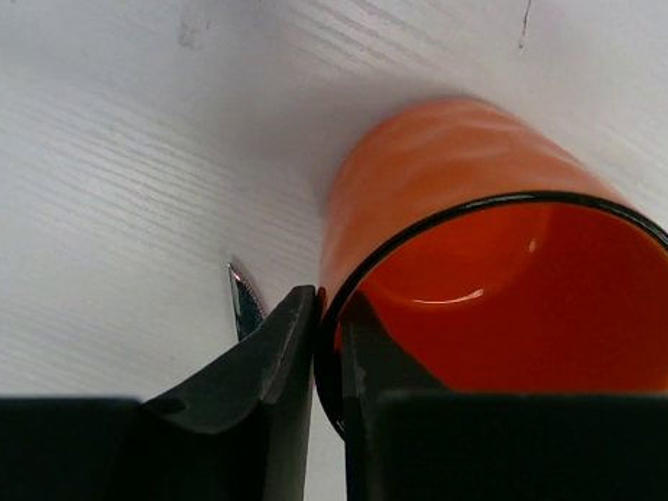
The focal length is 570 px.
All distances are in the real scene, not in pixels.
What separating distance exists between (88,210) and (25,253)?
0.028 m

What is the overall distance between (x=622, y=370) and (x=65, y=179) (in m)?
0.178

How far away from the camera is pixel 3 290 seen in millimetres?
199

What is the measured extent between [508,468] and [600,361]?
5.72 inches

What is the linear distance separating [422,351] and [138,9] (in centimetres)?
13.9

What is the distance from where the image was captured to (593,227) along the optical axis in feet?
0.547

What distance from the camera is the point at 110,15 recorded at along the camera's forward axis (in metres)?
0.165

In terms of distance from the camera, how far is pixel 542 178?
12.5cm

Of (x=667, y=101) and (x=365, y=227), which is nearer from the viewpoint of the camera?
(x=365, y=227)

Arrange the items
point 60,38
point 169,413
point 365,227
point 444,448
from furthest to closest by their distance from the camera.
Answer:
point 60,38 > point 365,227 > point 169,413 > point 444,448

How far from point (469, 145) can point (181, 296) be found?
11.7cm

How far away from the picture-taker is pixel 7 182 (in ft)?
0.599

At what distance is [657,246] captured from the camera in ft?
0.429

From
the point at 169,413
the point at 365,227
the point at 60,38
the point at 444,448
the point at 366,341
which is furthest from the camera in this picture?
the point at 60,38

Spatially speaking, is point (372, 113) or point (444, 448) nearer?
point (444, 448)

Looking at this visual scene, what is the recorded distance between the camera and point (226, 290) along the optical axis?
0.209 m

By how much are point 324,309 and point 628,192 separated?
5.86 inches

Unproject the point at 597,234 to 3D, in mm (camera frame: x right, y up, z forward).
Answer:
(78, 5, 164)

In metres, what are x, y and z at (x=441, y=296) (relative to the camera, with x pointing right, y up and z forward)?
(0.040, -0.017, 0.209)

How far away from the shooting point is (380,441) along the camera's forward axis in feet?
0.132

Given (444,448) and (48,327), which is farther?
(48,327)

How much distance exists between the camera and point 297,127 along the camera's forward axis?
0.186m

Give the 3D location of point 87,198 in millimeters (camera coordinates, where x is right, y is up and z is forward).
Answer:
(-81, 17, 188)
